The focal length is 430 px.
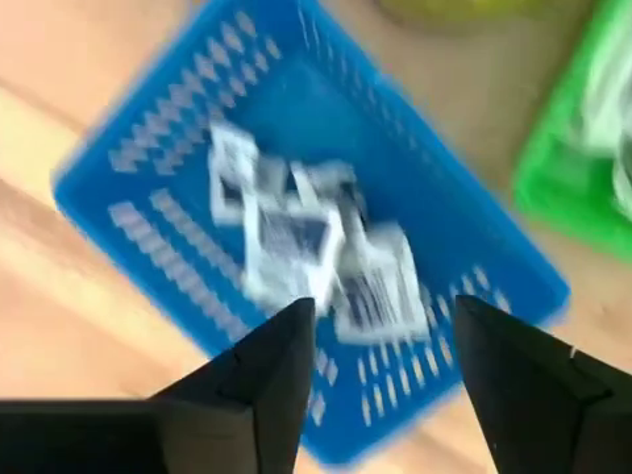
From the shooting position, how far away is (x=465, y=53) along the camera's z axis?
17.3 cm

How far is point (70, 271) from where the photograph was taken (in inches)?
8.76

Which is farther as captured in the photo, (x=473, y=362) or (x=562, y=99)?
(x=562, y=99)

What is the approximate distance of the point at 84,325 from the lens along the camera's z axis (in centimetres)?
22.9

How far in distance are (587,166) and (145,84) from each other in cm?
17.2

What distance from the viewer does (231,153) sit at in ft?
0.589

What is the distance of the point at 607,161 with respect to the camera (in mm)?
169

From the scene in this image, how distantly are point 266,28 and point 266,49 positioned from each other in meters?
0.012

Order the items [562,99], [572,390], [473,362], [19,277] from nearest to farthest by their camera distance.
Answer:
[572,390] → [473,362] → [562,99] → [19,277]

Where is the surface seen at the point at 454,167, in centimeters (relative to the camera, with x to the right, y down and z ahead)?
(4.3, -2.1, 13.0)

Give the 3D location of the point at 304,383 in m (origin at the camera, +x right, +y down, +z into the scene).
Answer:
(-0.002, 0.031, 0.089)

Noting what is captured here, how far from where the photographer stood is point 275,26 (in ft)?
0.517

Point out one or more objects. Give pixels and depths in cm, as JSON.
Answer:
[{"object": "blue tray", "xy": [156, 145], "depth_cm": 16.9}]

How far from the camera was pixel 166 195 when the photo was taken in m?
0.194

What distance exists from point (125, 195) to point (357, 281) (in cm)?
10.0

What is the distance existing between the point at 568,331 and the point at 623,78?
0.112m

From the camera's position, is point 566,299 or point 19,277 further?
point 19,277

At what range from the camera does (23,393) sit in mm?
244
